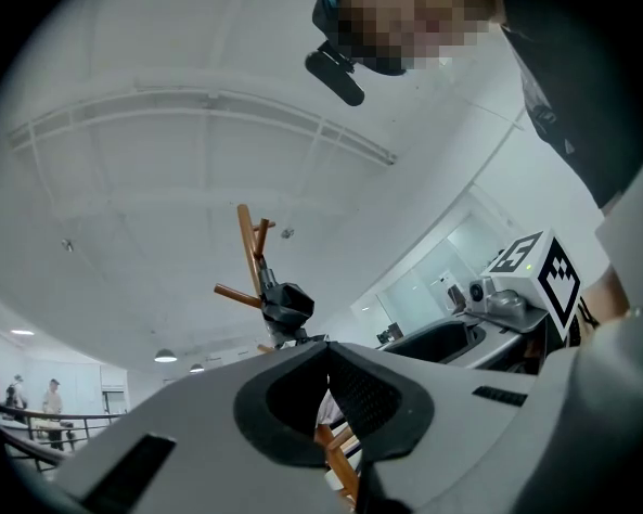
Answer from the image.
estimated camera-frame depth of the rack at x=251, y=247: 1.2 feet
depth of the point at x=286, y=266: 12.7 feet
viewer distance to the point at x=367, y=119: 6.0 feet
